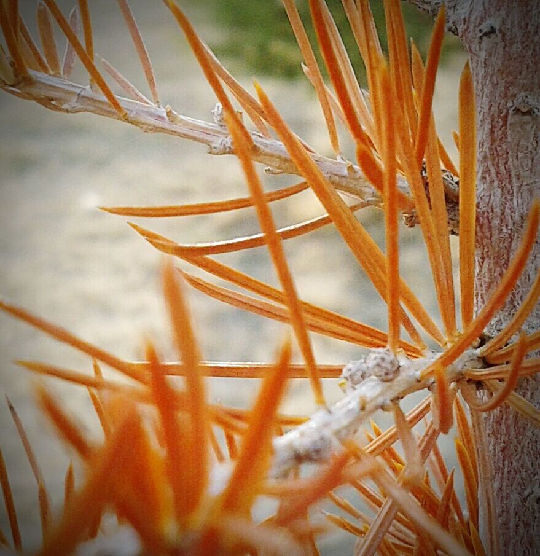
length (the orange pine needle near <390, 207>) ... 0.9 in.
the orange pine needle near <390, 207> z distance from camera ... 3.2 in.
